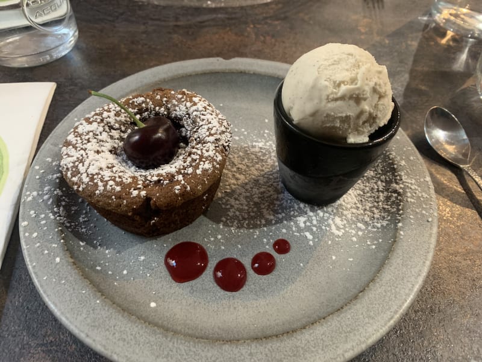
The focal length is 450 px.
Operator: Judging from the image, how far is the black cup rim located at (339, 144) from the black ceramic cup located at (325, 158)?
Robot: Between the black cup rim located at (339, 144) and the black ceramic cup located at (325, 158), the distance is 1.3 centimeters.
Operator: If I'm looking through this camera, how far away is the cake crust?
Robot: The photo places the cake crust at a depth of 22.0 centimeters.
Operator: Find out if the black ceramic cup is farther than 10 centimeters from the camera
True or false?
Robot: true
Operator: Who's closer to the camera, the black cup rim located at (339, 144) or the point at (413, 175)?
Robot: Between the point at (413, 175) and the black cup rim located at (339, 144), the nearer to the camera turns out to be the black cup rim located at (339, 144).
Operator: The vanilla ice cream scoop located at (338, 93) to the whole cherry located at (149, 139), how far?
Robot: Measured in 3D, the distance from the vanilla ice cream scoop located at (338, 93) to the whole cherry located at (149, 139) is 9.4 centimeters.
